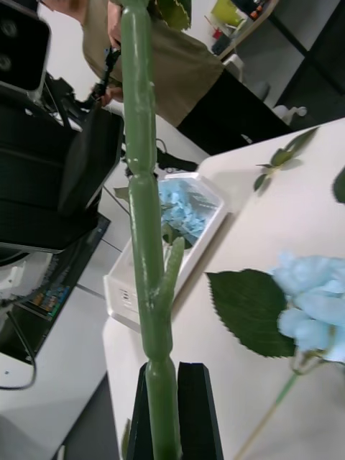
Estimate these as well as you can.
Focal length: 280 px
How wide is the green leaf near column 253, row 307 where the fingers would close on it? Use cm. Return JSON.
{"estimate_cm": 6}
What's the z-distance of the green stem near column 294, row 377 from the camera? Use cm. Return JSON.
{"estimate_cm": 31}
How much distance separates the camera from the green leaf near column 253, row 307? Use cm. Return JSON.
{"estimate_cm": 27}
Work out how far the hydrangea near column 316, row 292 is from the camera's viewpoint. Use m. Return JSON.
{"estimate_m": 0.23}
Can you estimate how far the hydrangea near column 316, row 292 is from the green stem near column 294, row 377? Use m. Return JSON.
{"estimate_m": 0.14}
